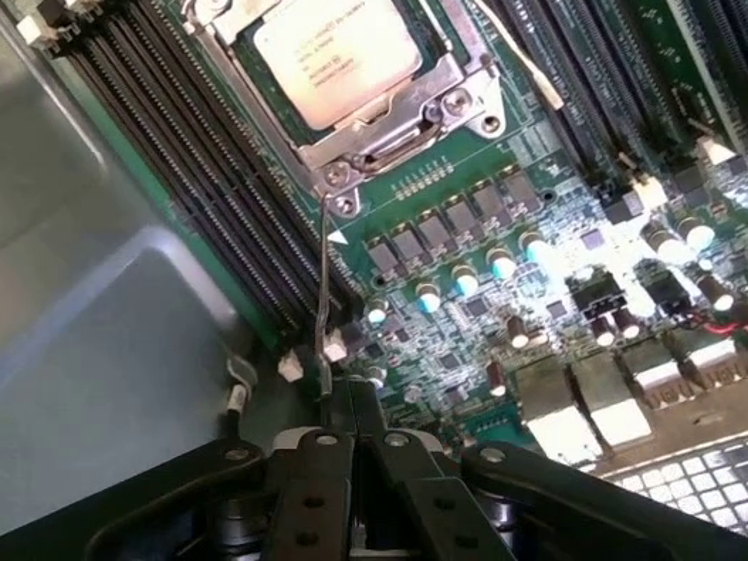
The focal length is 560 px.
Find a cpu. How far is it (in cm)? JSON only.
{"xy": [335, 39], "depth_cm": 17.3}
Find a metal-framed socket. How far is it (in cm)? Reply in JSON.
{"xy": [429, 114], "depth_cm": 18.2}
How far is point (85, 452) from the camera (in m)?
0.14
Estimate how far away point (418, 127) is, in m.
0.18
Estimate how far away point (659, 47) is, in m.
0.15
